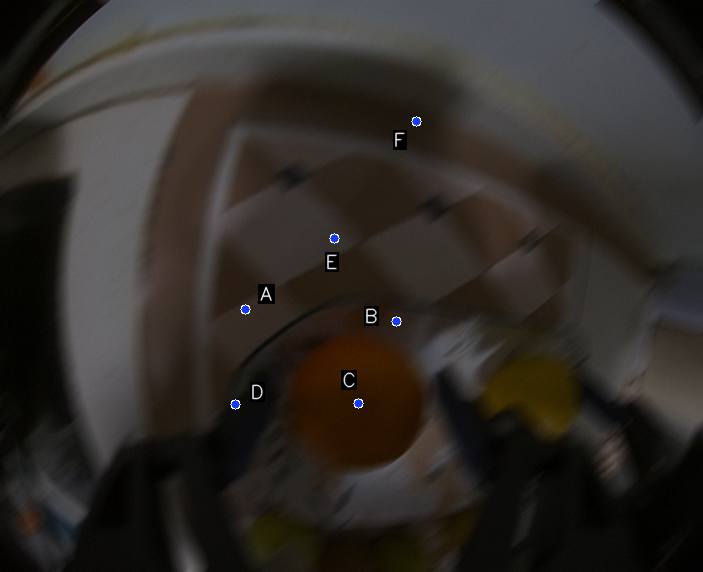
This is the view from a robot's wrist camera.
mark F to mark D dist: 18 cm.
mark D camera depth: 9 cm.
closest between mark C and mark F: Mark C.
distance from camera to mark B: 13 cm.
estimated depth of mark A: 14 cm.
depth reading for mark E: 14 cm.
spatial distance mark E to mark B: 5 cm.
